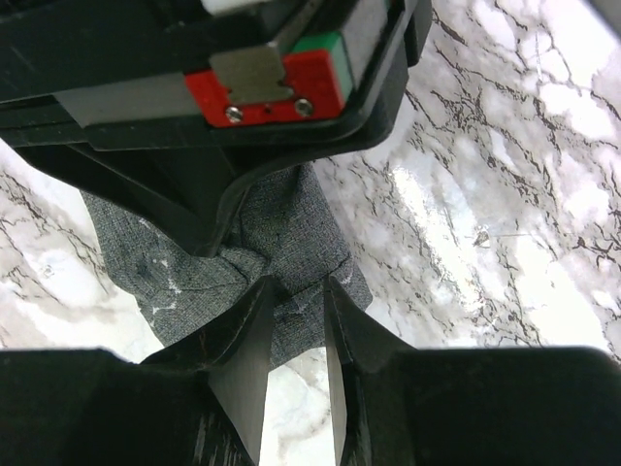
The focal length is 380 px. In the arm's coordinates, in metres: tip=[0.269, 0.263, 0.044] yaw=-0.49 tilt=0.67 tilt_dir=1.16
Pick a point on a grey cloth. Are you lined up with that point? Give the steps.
Grey cloth: pixel (285, 237)
Going straight down, the gripper lands at: (298, 282)
Gap right in the picture ~ -0.004 m
Gap up in the picture ~ 0.018 m
Picture right, in the arm's axes = (cos(yaw), sin(yaw)) = (cos(-0.49), sin(-0.49)) = (0.882, -0.471)
Picture up, in the arm's axes = (-sin(yaw), cos(yaw)) = (0.471, 0.882)
Move = gap right * picture right + gap up * picture up = -0.004 * (0.882, -0.471) + 0.018 * (0.471, 0.882) = (0.005, 0.018) m
Target = tip + move = (0.269, 0.263) + (0.005, 0.018) = (0.274, 0.281) m
Distance to move = sqrt(0.005**2 + 0.018**2) = 0.019 m
Lined up (within 0.02 m)? 0.019 < 0.02, so yes
